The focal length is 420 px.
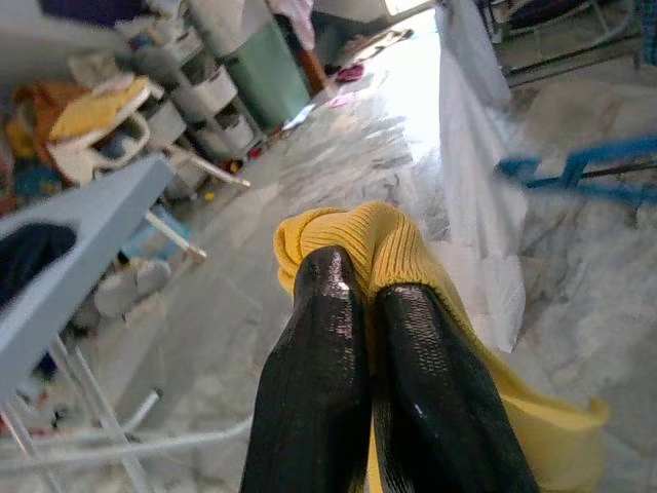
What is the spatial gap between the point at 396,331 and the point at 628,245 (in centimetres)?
116.8

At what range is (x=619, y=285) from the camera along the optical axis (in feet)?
3.068

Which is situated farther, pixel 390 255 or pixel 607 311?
pixel 607 311

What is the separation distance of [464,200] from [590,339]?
40.8cm

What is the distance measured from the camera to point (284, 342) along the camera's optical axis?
67mm

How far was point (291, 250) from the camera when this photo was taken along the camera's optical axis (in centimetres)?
11.0

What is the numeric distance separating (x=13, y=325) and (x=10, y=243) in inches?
6.18

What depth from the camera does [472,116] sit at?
0.754 m

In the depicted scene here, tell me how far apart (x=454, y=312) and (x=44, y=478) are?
1216 millimetres

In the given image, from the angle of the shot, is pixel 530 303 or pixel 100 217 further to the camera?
pixel 530 303

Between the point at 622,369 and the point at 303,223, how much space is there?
0.965 metres

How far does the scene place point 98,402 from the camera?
79.0cm

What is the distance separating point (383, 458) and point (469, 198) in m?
0.838

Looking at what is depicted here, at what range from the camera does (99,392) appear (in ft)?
2.587

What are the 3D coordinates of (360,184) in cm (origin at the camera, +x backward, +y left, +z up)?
(-168.1, -12.2, 24.9)

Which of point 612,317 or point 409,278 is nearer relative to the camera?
point 409,278

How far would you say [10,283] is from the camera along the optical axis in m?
0.543

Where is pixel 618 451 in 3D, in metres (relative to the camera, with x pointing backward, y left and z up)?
(-0.750, -0.527, -0.377)

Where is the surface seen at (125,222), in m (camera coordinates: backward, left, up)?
(-0.634, 0.315, 0.036)

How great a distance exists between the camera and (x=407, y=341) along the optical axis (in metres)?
0.064

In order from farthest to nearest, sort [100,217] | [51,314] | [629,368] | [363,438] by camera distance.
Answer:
[629,368]
[100,217]
[51,314]
[363,438]

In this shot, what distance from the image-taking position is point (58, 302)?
516mm

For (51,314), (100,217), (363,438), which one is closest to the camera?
(363,438)
